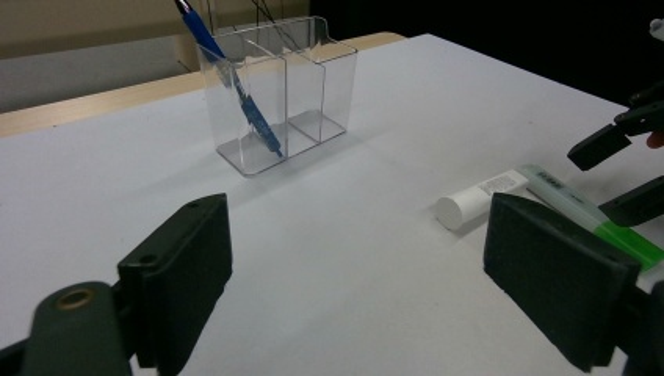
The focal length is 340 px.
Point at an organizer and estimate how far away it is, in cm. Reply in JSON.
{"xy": [287, 66], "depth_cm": 25.7}
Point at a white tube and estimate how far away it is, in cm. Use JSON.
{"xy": [464, 206], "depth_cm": 25.5}
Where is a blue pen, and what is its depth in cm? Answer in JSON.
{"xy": [191, 19], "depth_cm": 24.5}
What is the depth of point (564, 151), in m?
0.368
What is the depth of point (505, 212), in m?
0.086
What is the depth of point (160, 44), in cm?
222.9
